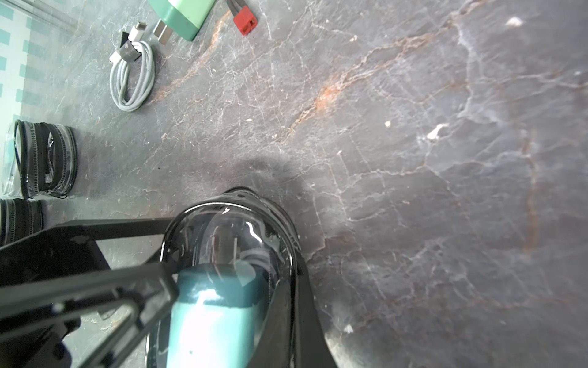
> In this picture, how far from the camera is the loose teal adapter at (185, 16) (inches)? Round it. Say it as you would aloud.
Six inches.
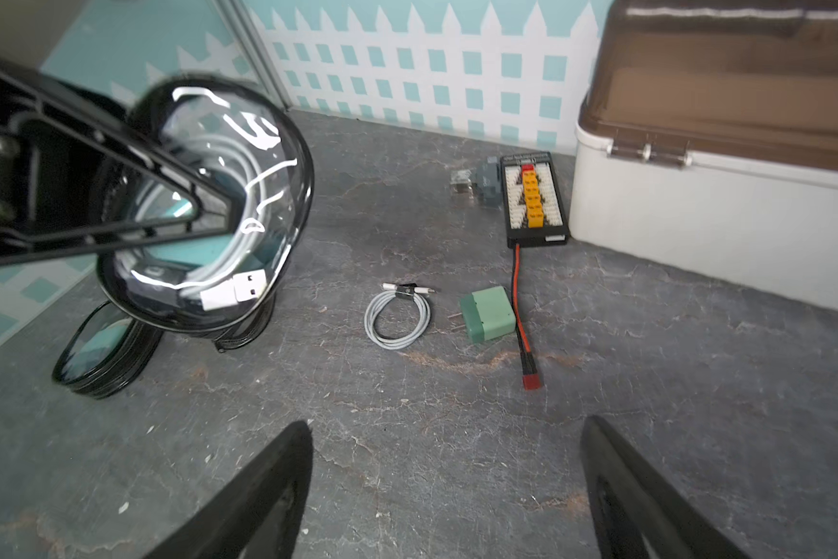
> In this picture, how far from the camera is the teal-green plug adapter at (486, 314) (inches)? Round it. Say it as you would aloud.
Twelve inches.
